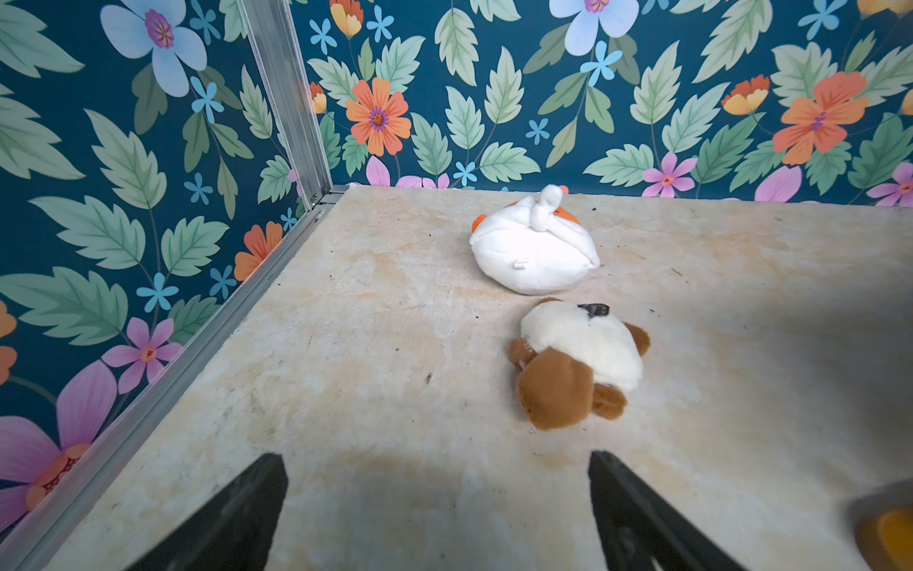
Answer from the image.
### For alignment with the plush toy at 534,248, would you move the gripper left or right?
right

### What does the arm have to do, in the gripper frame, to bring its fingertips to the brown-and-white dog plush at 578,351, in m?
0.08 metres to the right / 0.03 metres down / 0.09 metres forward

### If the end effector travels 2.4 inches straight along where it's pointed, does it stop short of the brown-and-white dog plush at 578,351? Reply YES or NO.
YES

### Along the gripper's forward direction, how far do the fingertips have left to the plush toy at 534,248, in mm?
159 millimetres

